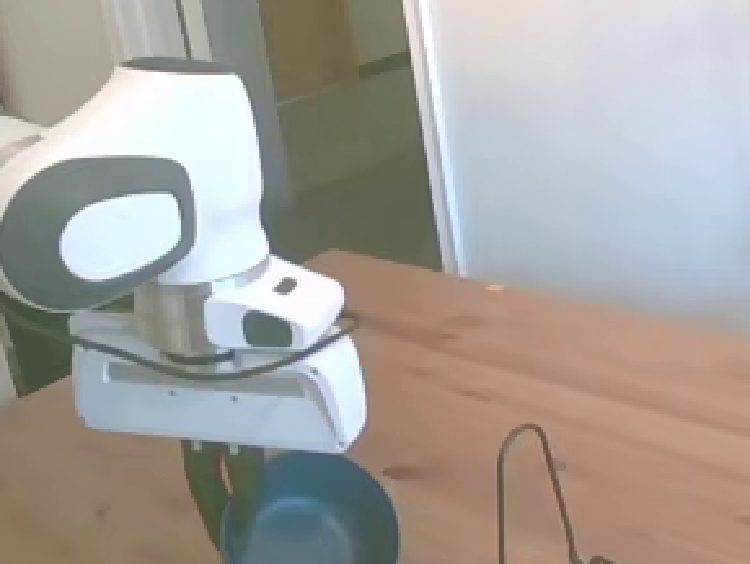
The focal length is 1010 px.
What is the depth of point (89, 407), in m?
0.69
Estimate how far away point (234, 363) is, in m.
0.65
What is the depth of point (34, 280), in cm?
53.4
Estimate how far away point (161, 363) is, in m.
0.67
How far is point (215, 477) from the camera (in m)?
0.69
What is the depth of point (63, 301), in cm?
54.6
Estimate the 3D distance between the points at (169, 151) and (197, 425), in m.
0.20
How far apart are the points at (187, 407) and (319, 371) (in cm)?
10.7
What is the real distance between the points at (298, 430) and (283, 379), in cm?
3.6
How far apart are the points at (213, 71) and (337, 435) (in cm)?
24.4
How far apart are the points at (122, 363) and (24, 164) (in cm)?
19.0
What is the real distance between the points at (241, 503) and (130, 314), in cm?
14.9
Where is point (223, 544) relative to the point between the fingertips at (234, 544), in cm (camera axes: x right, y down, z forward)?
-0.4, -0.5, -1.2
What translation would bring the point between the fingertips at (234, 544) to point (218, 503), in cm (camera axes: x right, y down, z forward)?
-0.6, -3.6, -2.0
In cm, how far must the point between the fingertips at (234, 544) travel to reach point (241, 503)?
4.7
